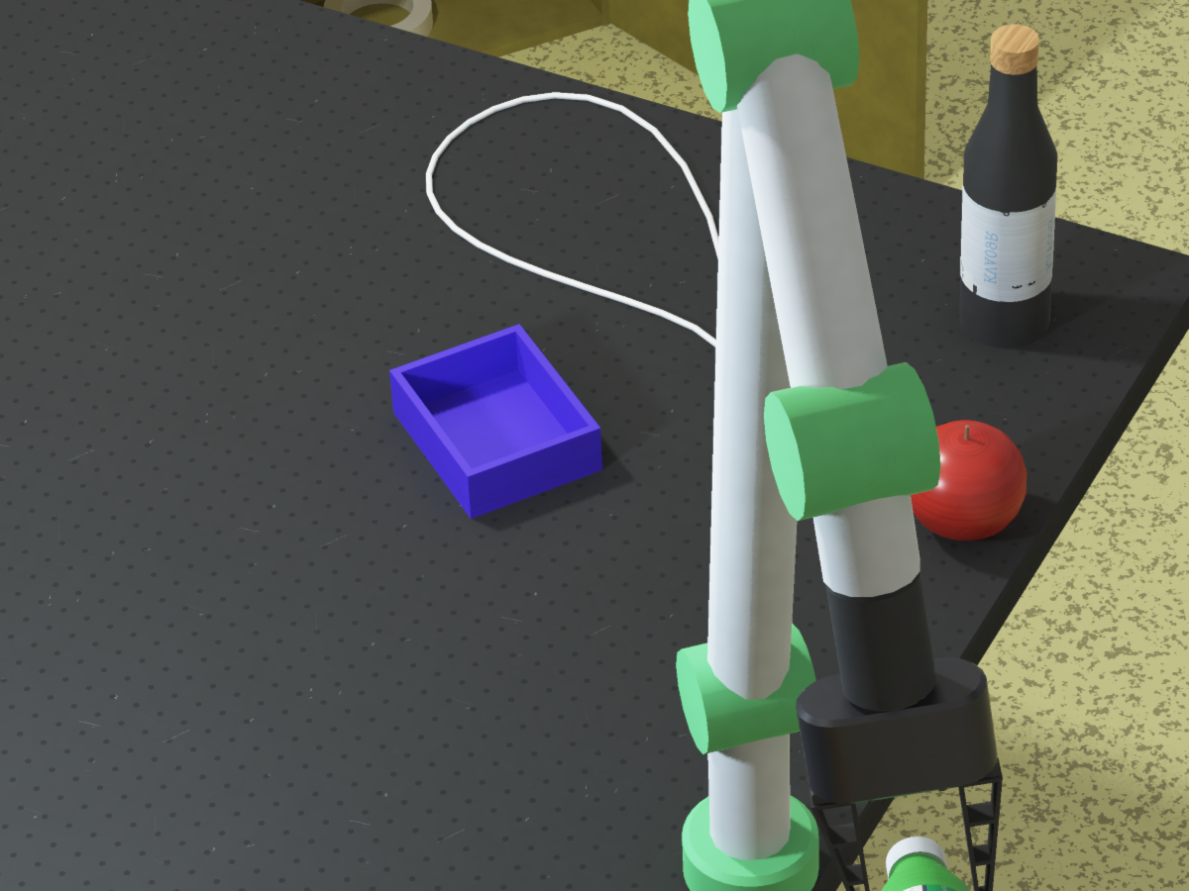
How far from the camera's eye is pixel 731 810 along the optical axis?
94.66 inches

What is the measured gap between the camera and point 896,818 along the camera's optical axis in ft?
11.976

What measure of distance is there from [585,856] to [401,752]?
14.1 centimetres

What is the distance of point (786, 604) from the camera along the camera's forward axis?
2.290 metres

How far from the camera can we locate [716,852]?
7.984ft

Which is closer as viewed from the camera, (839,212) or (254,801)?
(839,212)

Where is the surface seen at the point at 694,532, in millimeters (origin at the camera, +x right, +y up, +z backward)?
(63, -55, -2683)

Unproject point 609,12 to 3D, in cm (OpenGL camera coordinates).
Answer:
(1.6, 45.8, -449.7)

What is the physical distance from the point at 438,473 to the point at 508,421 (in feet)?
0.210

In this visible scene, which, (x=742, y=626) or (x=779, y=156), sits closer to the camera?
(x=779, y=156)

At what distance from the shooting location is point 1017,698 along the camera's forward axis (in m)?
3.751

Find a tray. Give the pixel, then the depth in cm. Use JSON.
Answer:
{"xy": [495, 421], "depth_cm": 276.3}

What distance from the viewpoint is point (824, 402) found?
6.301 ft

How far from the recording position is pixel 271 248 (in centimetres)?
290.7

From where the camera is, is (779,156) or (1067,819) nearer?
(779,156)

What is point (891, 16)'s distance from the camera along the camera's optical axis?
4.136 metres

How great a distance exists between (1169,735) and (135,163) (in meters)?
1.188

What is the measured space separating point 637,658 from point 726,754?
23.5 cm
